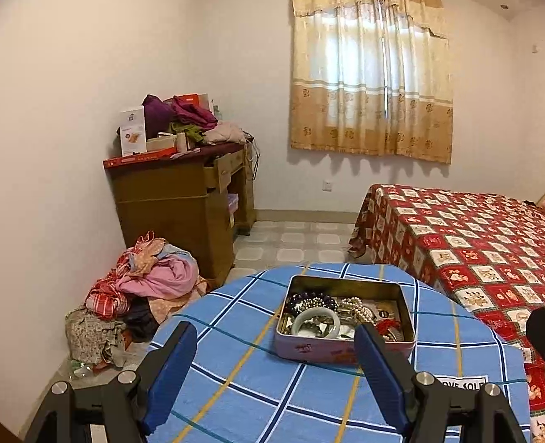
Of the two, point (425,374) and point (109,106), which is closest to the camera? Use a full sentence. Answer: Of the two, point (425,374) and point (109,106), the one nearest the camera is point (425,374).
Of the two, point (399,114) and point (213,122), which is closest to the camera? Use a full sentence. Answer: Of the two, point (399,114) and point (213,122), the one nearest the camera is point (213,122).
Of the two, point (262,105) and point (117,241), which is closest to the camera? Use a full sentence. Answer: Of the two, point (262,105) and point (117,241), the one nearest the camera is point (117,241).
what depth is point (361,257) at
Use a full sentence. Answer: Seen from the camera, point (361,257) lies at a depth of 1.77 metres.
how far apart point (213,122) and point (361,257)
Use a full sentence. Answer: The Euclidean distance from point (213,122) to point (361,257) measures 1.40 metres.
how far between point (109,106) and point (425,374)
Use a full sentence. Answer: The vector from point (109,106) to point (425,374) has a length of 1.60 metres.
